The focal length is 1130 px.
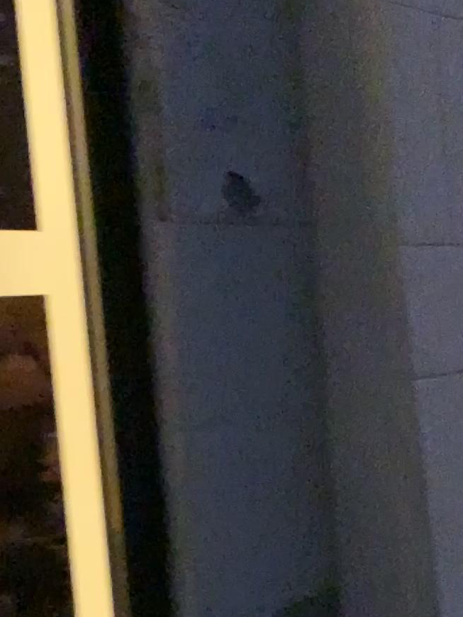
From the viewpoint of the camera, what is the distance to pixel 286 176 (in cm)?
178

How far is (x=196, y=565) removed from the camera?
5.28 ft

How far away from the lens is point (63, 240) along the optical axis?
1.55m

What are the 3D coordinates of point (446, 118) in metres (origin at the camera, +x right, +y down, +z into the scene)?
(0.35, -0.31, 1.90)

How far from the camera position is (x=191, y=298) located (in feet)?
5.36

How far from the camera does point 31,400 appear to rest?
1.47 m

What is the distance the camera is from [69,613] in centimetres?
164

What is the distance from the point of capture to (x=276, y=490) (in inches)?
67.8

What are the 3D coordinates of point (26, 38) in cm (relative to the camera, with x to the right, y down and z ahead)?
(-28, -37, 157)

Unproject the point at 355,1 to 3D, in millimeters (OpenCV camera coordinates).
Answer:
(184, -456, 1760)

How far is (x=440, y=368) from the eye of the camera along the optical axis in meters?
1.81

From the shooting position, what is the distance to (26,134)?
1530 mm
